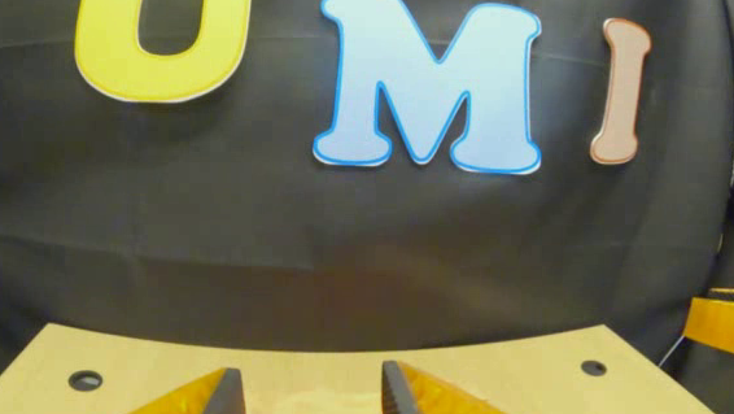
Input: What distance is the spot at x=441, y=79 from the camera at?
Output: About 67.5 centimetres.
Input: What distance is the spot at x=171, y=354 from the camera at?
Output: About 64.4 centimetres.
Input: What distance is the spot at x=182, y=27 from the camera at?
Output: About 60.5 centimetres.
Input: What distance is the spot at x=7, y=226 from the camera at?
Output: About 57.4 centimetres.
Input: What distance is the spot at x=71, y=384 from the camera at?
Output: About 48.9 centimetres.
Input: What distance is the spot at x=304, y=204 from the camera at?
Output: About 67.6 centimetres.
